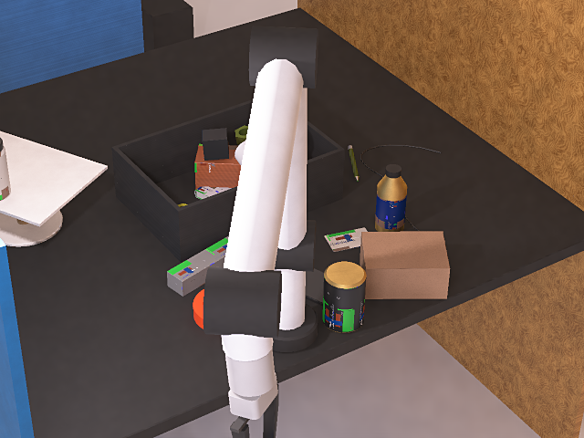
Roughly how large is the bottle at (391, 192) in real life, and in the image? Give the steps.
True size ≈ 13.6 cm
Edges: (389, 231), (393, 164)
Size in pixels = √((393 − 389)² + (231 − 164)²) = 67 px
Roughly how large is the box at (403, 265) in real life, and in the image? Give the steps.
True size ≈ 15.9 cm
Edges: (360, 265), (448, 265)
Size in pixels = 448 − 360 = 88 px
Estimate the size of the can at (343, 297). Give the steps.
True size ≈ 12.5 cm
Edges: (343, 332), (345, 262)
Size in pixels = √((345 − 343)² + (332 − 262)²) = 70 px
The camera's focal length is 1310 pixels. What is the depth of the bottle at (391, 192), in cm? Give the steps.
Distance = focal length × true size / size in pixels = 1310 × 13.6 / 67 = 265.9 cm
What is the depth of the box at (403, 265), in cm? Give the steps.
Distance = focal length × true size / size in pixels = 1310 × 15.9 / 88 = 236.7 cm
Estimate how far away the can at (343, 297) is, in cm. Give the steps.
Distance = focal length × true size / size in pixels = 1310 × 12.5 / 70 = 233.9 cm
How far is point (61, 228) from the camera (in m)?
2.57
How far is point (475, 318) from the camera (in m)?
3.10
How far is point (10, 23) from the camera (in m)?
3.47
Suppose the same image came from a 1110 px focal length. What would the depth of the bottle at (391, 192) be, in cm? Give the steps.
Distance = focal length × true size / size in pixels = 1110 × 13.6 / 67 = 225.3 cm
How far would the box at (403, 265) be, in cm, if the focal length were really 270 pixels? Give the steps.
Distance = focal length × true size / size in pixels = 270 × 15.9 / 88 = 48.8 cm
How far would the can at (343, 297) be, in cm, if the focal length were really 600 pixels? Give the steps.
Distance = focal length × true size / size in pixels = 600 × 12.5 / 70 = 107.1 cm
